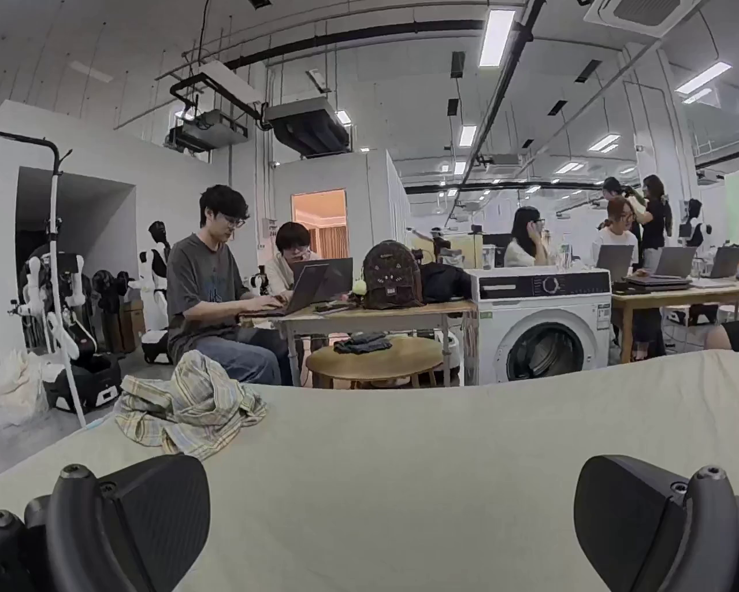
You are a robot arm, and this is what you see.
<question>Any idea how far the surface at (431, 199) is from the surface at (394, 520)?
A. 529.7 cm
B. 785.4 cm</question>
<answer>B</answer>
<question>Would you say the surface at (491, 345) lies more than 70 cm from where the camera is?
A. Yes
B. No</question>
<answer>A</answer>
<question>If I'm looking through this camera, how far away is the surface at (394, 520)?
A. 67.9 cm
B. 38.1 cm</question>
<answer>B</answer>
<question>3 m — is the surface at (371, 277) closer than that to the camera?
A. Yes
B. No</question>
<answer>A</answer>
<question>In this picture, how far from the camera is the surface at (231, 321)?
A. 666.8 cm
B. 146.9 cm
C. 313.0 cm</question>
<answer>B</answer>
